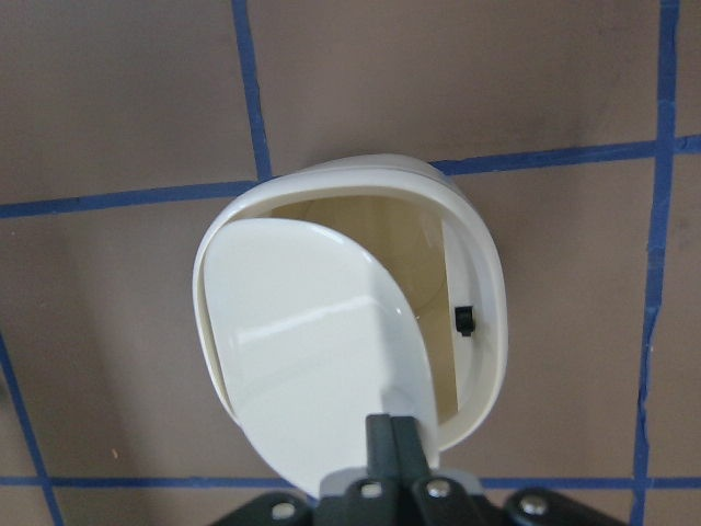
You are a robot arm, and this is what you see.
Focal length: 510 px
the point at x=358, y=354 distance from viewpoint (millimeters) = 183
camera-to-point at x=540, y=111 distance (millimeters) = 297
the point at x=543, y=437 distance from lens (millimeters) = 362
more remote of the point at x=391, y=297 and the point at x=628, y=139 = point at x=628, y=139
the point at x=594, y=305 depth from viewpoint (millimeters) = 328
